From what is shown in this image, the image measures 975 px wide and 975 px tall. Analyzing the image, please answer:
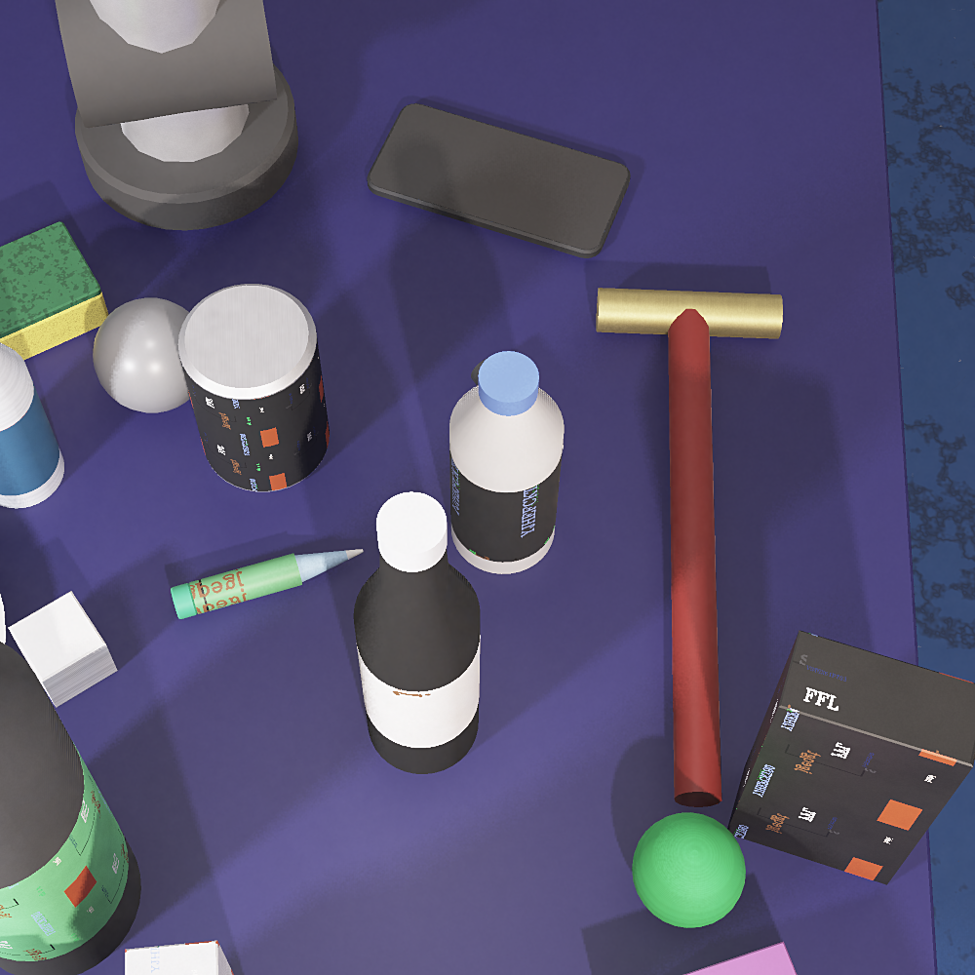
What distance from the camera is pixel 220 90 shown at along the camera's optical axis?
1029mm

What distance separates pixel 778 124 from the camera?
3.803 ft

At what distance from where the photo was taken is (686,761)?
92.1cm

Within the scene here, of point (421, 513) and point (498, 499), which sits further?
point (498, 499)

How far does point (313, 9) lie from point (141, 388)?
1.136 ft

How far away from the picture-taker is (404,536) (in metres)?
0.750

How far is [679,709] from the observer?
0.939 meters

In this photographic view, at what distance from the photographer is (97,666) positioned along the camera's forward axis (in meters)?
0.949

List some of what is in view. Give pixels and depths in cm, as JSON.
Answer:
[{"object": "hammer", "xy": [692, 502], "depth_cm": 99.3}, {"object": "bottle", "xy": [505, 467], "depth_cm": 89.7}]

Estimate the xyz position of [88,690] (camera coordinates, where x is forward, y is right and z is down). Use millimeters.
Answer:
(962, -217, 111)

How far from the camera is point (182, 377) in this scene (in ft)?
3.302

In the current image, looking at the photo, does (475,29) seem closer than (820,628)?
No

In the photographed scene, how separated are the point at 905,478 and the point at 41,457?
1.627 ft

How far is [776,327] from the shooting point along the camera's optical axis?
41.67 inches

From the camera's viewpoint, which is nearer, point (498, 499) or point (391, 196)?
point (498, 499)

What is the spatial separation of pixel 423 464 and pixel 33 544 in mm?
227

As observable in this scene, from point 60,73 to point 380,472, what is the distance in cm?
37.5

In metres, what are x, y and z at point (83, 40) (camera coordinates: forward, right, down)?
(0.992, -0.227, -0.251)
